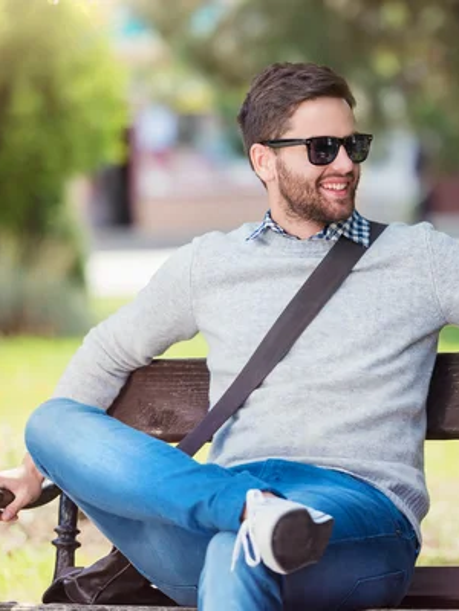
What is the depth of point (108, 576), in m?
5.487
